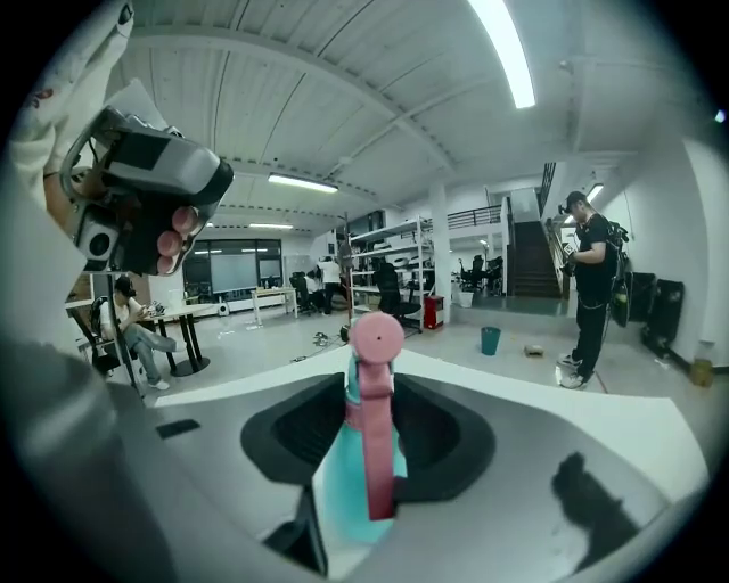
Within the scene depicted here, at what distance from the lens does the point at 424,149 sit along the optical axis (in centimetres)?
225.6

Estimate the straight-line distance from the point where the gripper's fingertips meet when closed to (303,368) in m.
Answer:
0.38

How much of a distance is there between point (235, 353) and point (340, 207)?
171.24 inches

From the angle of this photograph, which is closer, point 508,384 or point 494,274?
point 508,384

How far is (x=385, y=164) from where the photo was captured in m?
2.71

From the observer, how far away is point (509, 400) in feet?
0.76

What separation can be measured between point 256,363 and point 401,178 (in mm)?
4200

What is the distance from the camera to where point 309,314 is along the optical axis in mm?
4671

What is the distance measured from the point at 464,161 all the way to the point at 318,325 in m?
4.35

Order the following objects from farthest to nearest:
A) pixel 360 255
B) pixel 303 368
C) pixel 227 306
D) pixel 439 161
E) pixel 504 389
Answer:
pixel 227 306 > pixel 360 255 > pixel 439 161 > pixel 303 368 > pixel 504 389

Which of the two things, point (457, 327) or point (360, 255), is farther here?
point (360, 255)

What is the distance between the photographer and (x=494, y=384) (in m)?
0.28

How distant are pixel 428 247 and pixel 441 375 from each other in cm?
314.4

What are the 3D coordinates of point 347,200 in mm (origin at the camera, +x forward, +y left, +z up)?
(4203, 550, 2380)

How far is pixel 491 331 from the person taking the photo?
5.687 ft

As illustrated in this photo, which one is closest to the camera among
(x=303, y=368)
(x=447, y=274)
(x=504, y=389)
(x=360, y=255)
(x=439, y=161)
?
(x=504, y=389)

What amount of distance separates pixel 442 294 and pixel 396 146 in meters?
2.66

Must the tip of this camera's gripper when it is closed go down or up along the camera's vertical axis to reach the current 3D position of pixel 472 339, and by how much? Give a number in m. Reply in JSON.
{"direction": "down", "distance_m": 0.645}

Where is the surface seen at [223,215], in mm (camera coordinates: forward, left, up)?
(3524, 3807, 1993)

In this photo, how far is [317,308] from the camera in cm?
492.3

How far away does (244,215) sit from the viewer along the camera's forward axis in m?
3.81

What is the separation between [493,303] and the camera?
3098mm

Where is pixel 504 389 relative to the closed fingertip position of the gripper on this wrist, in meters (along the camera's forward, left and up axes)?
(0.155, -0.274, -0.142)

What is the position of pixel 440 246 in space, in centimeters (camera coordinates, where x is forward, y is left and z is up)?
(303.8, -133.2, 84.4)

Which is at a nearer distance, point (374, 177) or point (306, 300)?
point (374, 177)

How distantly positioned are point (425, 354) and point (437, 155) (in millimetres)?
2883

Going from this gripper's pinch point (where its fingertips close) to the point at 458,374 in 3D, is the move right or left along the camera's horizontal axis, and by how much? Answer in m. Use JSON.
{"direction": "right", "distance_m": 0.211}
